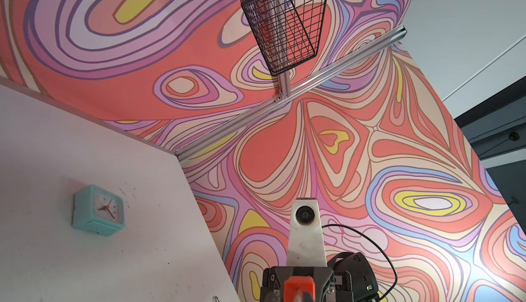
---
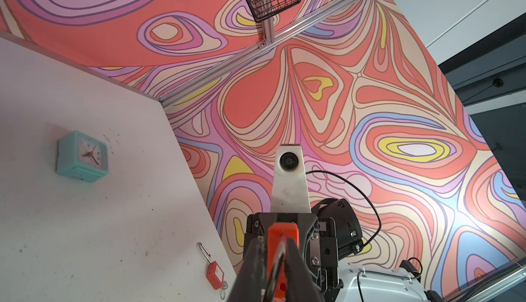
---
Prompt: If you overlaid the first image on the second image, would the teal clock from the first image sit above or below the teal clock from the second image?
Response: below

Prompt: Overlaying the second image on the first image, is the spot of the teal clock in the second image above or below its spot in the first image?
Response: above

